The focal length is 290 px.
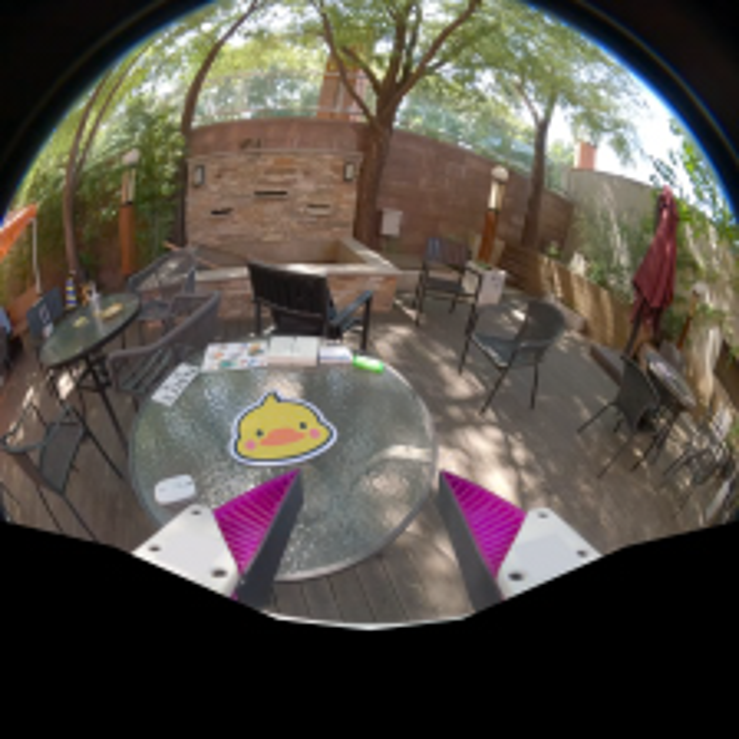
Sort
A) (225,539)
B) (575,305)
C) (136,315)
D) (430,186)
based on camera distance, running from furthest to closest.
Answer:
(430,186), (575,305), (136,315), (225,539)

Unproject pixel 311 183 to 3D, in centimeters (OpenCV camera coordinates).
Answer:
(-85.3, -271.9, 353.7)

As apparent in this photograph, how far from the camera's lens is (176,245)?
313.5 cm

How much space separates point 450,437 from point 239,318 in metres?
2.143

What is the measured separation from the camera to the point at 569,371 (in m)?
2.609

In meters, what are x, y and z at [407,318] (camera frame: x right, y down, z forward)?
(0.396, -0.531, 3.007)

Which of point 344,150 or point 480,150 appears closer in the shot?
point 344,150

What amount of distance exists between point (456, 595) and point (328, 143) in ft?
16.614

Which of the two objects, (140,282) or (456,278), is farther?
(456,278)

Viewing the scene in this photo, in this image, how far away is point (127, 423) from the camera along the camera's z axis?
1318 mm

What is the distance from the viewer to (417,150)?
3714 mm

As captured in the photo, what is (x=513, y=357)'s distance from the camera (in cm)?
159.8

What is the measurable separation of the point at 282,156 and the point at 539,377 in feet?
14.053

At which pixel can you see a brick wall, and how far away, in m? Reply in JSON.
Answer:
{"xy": [282, 183], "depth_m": 3.392}

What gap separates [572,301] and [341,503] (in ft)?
16.256

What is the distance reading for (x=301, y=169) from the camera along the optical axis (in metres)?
3.363

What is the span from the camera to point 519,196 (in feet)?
14.861

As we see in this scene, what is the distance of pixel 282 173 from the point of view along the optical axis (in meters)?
3.299

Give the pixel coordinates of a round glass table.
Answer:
(397, 447)
